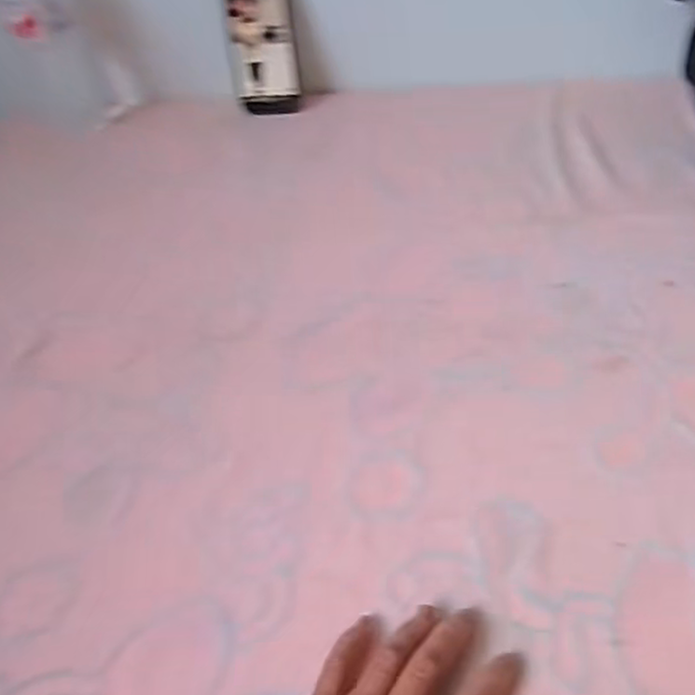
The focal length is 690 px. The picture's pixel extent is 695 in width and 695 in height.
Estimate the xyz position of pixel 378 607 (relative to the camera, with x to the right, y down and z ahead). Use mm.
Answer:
(19, 154, 399)

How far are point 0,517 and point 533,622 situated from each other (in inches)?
14.07

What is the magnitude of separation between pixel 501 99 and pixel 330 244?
31.9 centimetres

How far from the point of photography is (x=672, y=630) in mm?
350

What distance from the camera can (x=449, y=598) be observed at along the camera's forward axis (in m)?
0.393

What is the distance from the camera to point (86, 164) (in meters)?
0.855

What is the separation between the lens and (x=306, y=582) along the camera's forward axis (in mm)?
423

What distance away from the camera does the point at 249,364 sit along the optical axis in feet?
1.891

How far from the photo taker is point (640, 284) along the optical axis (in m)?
0.578

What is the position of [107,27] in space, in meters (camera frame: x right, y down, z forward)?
(-0.256, -0.353, 0.887)

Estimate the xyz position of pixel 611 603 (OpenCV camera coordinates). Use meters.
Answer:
(0.153, 0.149, 0.370)

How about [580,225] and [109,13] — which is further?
[109,13]

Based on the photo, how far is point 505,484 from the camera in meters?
0.444

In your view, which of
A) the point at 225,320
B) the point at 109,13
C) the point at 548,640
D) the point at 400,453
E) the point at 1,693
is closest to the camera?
the point at 548,640

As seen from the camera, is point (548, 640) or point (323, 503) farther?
point (323, 503)

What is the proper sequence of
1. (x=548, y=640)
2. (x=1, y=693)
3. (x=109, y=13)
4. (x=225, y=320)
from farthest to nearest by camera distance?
1. (x=109, y=13)
2. (x=225, y=320)
3. (x=1, y=693)
4. (x=548, y=640)

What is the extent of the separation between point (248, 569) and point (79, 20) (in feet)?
2.215

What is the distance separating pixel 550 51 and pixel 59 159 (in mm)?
681

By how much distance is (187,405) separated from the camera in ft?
1.816

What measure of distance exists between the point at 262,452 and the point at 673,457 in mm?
284

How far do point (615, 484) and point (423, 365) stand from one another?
17.5 cm

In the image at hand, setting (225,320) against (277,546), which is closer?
(277,546)

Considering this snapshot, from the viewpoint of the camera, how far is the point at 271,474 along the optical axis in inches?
19.21
